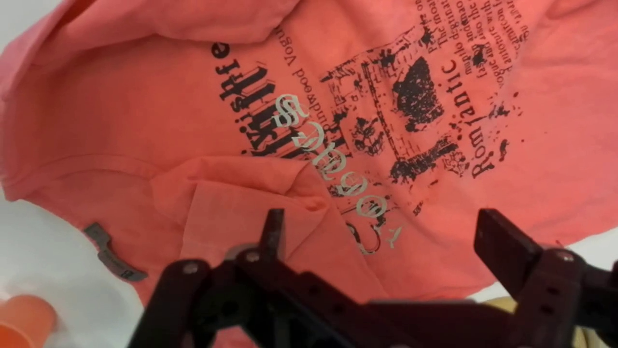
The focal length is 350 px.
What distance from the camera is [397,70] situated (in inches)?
10.19

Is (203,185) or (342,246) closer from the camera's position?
(203,185)

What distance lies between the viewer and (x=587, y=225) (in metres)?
0.321

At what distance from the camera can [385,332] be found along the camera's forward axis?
0.075m

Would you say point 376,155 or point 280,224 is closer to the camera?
point 280,224

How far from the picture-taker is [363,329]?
75mm

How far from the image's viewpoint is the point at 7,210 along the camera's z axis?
0.953 ft

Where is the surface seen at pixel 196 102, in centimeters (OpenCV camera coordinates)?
(-8.5, -5.4, 26.5)

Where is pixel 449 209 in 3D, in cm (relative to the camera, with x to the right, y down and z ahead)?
(11.9, 2.9, 30.2)

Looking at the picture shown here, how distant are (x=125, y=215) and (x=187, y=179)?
0.062 metres

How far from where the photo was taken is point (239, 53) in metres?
0.255

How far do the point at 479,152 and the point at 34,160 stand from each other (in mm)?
346

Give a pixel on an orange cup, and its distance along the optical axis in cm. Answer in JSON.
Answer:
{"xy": [29, 316], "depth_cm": 30.5}

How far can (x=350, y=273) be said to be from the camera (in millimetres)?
322

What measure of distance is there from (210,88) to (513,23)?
224mm

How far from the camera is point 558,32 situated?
261mm

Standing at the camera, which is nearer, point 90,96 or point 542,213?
point 90,96

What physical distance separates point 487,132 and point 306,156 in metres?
0.145

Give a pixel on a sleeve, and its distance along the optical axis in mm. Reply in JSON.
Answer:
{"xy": [241, 208], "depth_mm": 294}
